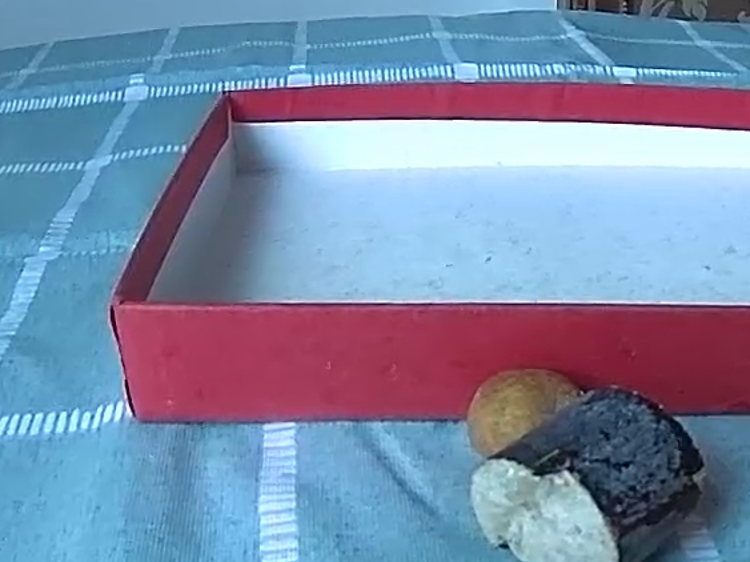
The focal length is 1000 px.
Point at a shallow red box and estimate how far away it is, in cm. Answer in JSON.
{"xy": [344, 253], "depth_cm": 32.0}
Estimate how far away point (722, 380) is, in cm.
23.9
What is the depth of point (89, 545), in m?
0.202
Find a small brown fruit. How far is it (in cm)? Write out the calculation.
Location: (506, 404)
Endpoints: (468, 433), (556, 373)
Apparent span = sqrt((556 - 468)**2 + (433 - 373)**2) = 107 px
Actual span ~ 2.4 cm
Depth = focal length * actual span / apparent span = 1000 * 2.4 / 107 = 22.4 cm
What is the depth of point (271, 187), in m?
0.371
